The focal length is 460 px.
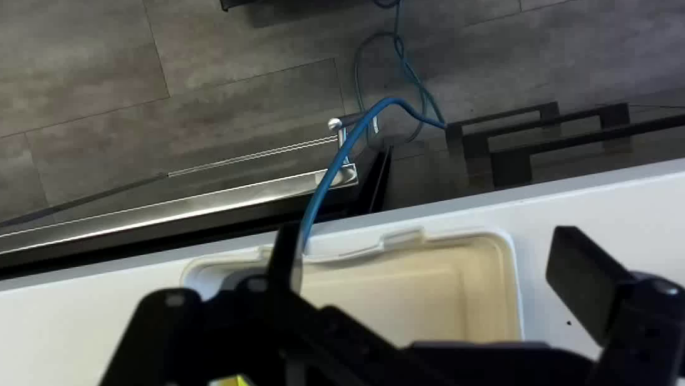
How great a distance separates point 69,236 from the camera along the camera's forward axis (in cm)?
43.3

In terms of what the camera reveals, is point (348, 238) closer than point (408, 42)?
Yes

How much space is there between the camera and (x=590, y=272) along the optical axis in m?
0.134

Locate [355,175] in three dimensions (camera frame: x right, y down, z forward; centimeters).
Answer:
(1.1, -1.5, 39.5)

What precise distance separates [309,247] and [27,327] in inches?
10.80

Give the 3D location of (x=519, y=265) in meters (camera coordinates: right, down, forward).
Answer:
(0.125, 0.051, 0.326)

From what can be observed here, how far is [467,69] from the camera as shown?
1.203 metres

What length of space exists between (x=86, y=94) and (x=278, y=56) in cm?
57.9

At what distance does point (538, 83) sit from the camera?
1189 mm

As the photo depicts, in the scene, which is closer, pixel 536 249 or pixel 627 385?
pixel 627 385

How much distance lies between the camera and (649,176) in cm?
31.1

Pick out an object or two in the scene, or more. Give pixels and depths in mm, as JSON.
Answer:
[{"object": "pack", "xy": [397, 293], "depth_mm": 337}]

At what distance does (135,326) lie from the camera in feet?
0.321

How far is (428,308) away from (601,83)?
1.085 m

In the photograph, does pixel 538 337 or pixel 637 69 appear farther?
pixel 637 69

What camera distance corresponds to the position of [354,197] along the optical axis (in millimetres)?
395

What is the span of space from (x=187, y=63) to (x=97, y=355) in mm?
1028

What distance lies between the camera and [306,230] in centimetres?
34.0
